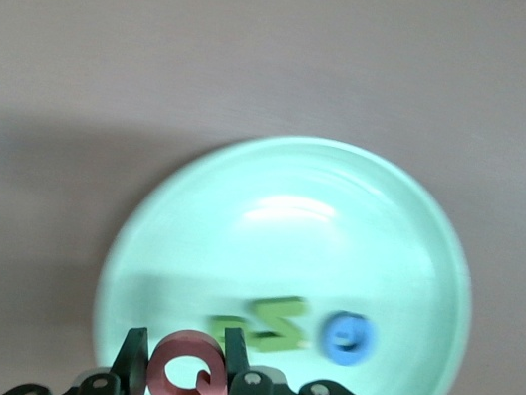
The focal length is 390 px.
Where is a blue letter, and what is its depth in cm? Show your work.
Pixel: (348, 338)
Edge pixels: (321, 333), (371, 344)
Size in pixels = √((371 − 321)² + (344 − 333)²) = 51 px
Physical size ≈ 3.1 cm
Depth = focal length × physical size / size in pixels = 390 × 3.1 / 51 = 23.7 cm
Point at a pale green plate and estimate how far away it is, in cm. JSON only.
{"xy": [288, 182], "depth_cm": 20.5}
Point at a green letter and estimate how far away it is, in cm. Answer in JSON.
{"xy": [273, 324], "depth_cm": 21.6}
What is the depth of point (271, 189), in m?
0.207
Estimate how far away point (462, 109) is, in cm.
21.8
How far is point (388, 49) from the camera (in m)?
0.210
